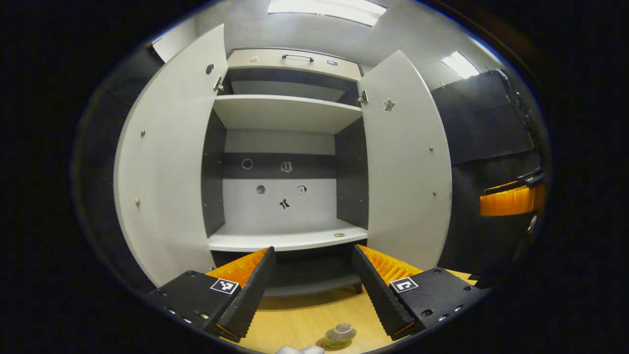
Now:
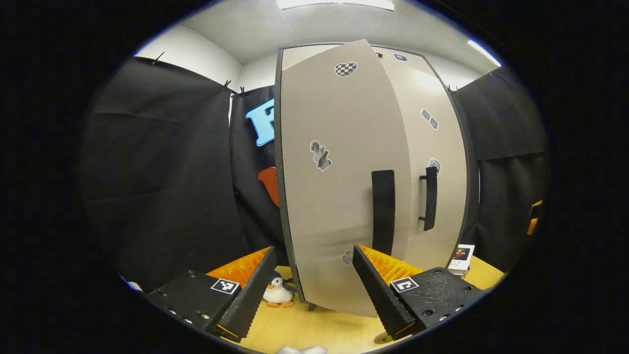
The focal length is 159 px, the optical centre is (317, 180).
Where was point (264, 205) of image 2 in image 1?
hidden
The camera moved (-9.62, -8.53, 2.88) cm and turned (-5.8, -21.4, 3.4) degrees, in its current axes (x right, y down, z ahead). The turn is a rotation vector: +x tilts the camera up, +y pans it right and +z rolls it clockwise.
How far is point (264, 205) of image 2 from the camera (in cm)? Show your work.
Match in image 1: hidden, so can't triangulate
Depth by eye ~ 92.9 cm
